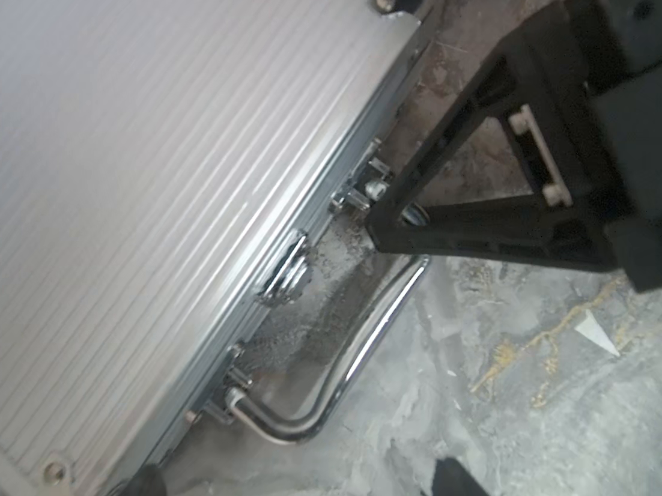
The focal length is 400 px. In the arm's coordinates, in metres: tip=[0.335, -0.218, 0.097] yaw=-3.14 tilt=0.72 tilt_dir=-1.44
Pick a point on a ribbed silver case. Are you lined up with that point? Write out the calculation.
Ribbed silver case: pixel (99, 87)
Spot straight below the gripper: (321, 423)
Error right in the picture ≈ -0.080 m
Error up in the picture ≈ 0.120 m
Picture right, in the arm's axes = (cos(yaw), sin(yaw)) = (cos(-3.14), sin(-3.14)) = (-1.000, -0.002)
Picture up, in the arm's axes = (-sin(yaw), cos(yaw)) = (0.002, -1.000)
Move = error right × picture right + error up × picture up = -0.080 × (-1.000, -0.002) + 0.120 × (0.002, -1.000) = (0.080, -0.120) m
Goal = tip + move = (0.335, -0.218) + (0.080, -0.120) = (0.415, -0.338) m
Length of the move = √(0.080² + (-0.120)²) = 0.144 m
Lined up (within 0.02 m)? 0.144 ≥ 0.02, so no
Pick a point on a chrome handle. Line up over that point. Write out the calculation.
Chrome handle: pixel (283, 430)
Spot straight below the gripper: (321, 423)
Error right in the picture ≈ -0.016 m
Error up in the picture ≈ -0.002 m
Picture right, in the arm's axes = (cos(yaw), sin(yaw)) = (cos(-3.14), sin(-3.14)) = (-1.000, -0.002)
Picture up, in the arm's axes = (-sin(yaw), cos(yaw)) = (0.002, -1.000)
Move = error right × picture right + error up × picture up = -0.016 × (-1.000, -0.002) + (-0.002) × (0.002, -1.000) = (0.016, 0.002) m
Goal = tip + move = (0.335, -0.218) + (0.016, 0.002) = (0.351, -0.216) m
Length of the move = √(0.016² + 0.002²) = 0.016 m
Lined up before the move (within 0.02 m)? 0.016 < 0.02, so yes
